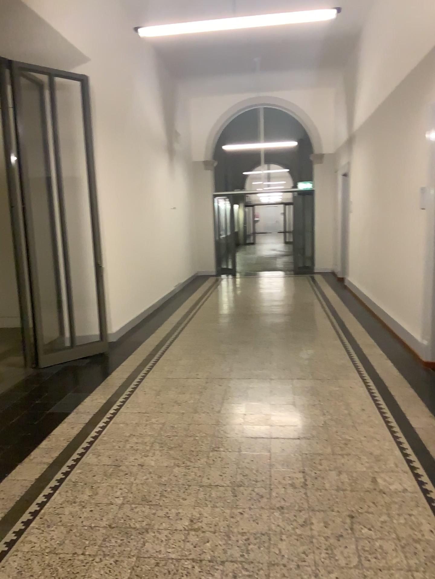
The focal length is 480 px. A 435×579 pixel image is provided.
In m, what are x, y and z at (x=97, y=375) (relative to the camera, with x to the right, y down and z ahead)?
(-1.17, 0.91, 4.71)

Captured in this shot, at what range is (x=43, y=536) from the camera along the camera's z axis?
236 centimetres

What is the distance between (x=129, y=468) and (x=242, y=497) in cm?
76

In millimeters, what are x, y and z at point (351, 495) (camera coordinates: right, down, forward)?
(725, 1145, 2590)

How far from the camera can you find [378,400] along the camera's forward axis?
151 inches

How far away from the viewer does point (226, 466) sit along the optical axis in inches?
116

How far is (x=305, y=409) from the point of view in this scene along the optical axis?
3736mm

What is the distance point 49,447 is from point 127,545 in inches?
47.5

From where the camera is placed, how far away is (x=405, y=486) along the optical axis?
2.66 metres

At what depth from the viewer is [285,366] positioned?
4.78m

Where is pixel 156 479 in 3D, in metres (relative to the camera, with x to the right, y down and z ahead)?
(-0.35, 1.15, 2.81)

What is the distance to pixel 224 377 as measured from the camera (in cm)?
452

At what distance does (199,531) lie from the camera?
234 centimetres

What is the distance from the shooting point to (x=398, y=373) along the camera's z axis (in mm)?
4418

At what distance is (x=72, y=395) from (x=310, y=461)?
221 cm

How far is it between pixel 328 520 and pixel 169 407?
1760 mm
